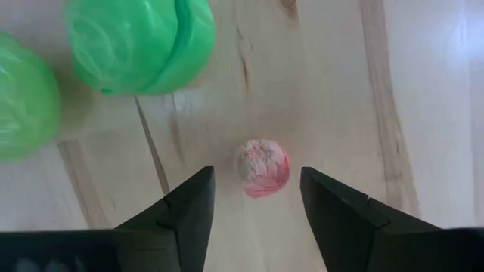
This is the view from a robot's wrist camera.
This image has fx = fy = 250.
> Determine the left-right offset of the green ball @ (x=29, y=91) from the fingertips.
8.7 centimetres to the left
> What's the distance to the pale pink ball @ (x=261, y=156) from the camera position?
13.3 centimetres
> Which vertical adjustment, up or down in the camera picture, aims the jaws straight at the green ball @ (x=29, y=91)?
up
